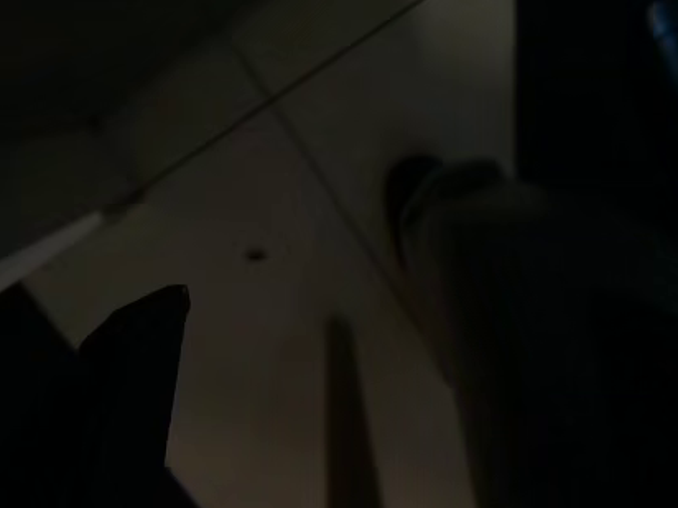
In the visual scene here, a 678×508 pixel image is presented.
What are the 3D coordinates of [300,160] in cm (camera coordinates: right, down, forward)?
(-3.6, -8.8, 61.6)

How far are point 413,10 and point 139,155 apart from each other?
0.289 m

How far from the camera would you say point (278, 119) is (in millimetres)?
605

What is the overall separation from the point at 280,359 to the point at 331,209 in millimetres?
166

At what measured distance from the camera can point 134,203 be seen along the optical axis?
629mm

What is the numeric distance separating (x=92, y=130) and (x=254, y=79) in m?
0.161

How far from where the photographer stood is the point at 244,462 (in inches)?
28.10

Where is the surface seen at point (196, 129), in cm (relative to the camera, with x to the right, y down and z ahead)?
(-13.3, -11.7, 61.1)

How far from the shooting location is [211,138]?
0.613 metres

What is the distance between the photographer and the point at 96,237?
2.128 feet

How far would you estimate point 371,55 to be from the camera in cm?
58.2

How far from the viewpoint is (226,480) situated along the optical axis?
0.723 m

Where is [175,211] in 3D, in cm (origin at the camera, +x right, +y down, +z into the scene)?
(-15.9, -4.2, 63.6)

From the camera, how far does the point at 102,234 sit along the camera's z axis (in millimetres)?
648

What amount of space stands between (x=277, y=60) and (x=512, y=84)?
0.213 meters

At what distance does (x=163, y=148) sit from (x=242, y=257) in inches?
5.07

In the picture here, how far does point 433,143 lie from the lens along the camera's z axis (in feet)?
1.982

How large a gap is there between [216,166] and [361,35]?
0.597 ft
